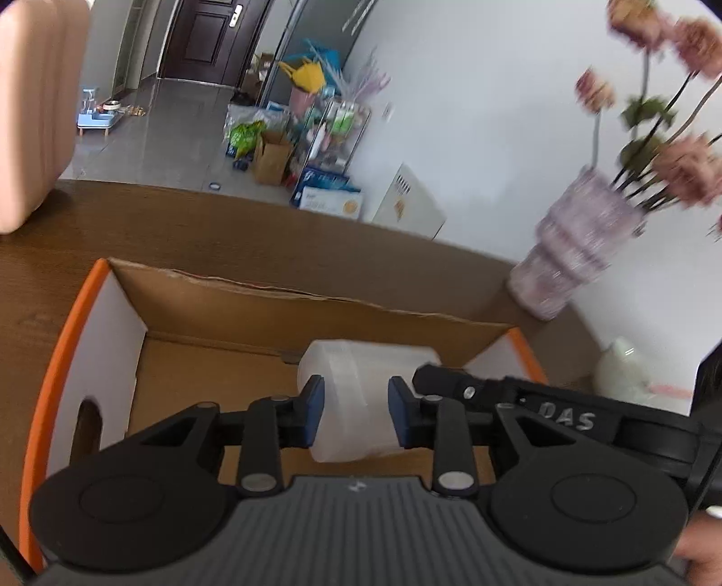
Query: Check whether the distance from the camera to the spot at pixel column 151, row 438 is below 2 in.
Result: No
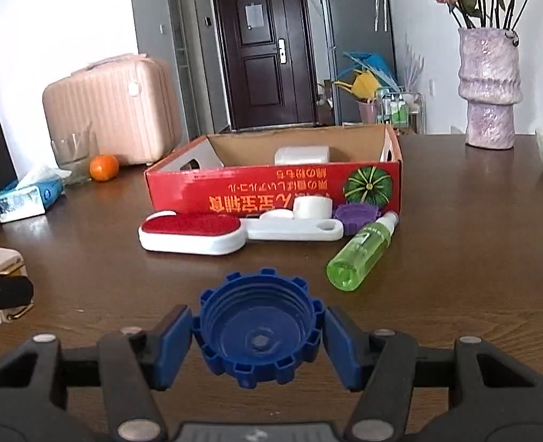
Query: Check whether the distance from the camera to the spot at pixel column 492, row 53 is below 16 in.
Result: No
